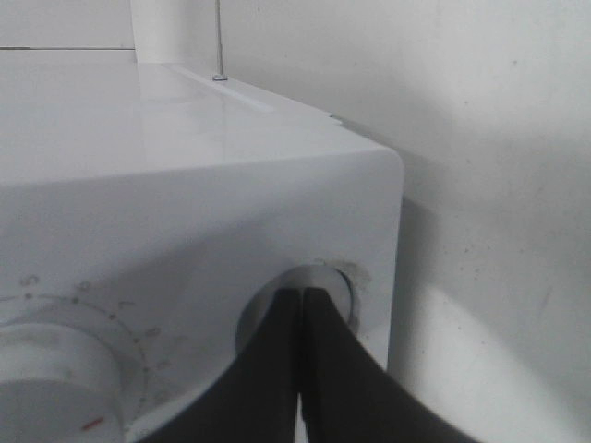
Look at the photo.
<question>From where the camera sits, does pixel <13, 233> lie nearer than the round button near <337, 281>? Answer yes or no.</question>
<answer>yes</answer>
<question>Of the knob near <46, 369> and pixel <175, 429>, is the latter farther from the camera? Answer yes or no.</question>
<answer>no</answer>
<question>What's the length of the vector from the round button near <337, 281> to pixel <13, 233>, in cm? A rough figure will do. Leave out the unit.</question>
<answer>7</answer>
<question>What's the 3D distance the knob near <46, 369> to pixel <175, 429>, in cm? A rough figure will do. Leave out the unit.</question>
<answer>4</answer>
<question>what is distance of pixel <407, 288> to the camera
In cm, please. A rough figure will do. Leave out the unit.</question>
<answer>15</answer>
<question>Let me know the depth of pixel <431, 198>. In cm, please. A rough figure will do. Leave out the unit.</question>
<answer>13</answer>
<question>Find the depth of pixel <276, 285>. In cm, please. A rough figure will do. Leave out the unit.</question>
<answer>11</answer>
